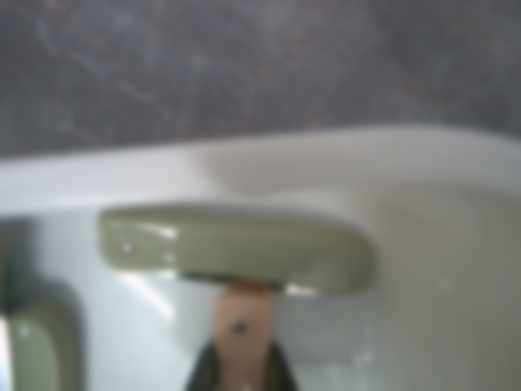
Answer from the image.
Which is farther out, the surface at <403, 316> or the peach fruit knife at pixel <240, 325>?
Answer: The surface at <403, 316>.
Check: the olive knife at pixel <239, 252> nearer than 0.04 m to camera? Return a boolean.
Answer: False
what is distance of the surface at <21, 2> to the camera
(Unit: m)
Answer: Roughly 0.077 m.
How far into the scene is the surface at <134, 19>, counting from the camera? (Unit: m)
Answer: Roughly 0.081 m.
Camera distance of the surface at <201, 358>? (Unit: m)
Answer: Roughly 0.079 m.
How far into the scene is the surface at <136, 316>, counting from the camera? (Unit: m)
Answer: Roughly 0.094 m.
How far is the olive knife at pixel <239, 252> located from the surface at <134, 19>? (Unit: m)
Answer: Roughly 0.087 m.
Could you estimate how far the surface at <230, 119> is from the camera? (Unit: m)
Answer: Roughly 0.089 m.
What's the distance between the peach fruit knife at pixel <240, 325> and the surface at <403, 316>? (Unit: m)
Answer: Roughly 0.070 m.
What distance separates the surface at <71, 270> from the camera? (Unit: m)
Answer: Roughly 0.089 m.
